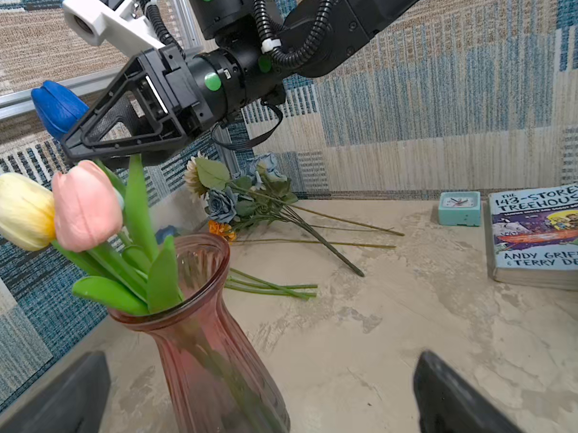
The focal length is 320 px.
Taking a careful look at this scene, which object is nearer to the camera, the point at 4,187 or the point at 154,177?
the point at 4,187

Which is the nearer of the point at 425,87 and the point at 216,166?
the point at 425,87

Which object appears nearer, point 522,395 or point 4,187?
point 4,187

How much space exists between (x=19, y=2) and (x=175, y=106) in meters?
0.492

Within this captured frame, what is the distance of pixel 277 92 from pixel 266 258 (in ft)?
1.192

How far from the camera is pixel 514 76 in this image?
0.558 metres

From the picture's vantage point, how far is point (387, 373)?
0.389 metres

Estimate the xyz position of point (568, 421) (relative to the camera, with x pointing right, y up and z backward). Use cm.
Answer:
(23.7, -16.3, -32.1)

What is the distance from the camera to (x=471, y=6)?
20.85 inches

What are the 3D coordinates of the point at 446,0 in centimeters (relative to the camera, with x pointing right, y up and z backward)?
(26.0, 33.9, -53.7)

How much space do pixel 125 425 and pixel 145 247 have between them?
0.307 meters

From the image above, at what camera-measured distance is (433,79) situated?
608mm

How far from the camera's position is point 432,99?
62.8cm

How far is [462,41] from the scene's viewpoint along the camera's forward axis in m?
0.560

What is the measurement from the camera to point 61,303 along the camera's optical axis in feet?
1.830

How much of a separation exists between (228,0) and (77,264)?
233mm

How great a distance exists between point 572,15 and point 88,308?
91.8 centimetres

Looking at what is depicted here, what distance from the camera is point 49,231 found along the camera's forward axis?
0.578 ft

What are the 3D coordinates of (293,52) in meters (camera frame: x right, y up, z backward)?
(0.003, 0.129, -0.261)

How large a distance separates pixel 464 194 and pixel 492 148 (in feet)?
0.368

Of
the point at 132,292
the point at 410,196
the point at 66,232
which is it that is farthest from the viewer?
the point at 410,196

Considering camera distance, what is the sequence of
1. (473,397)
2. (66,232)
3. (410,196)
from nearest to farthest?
1. (473,397)
2. (66,232)
3. (410,196)

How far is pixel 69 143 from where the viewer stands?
0.678 ft
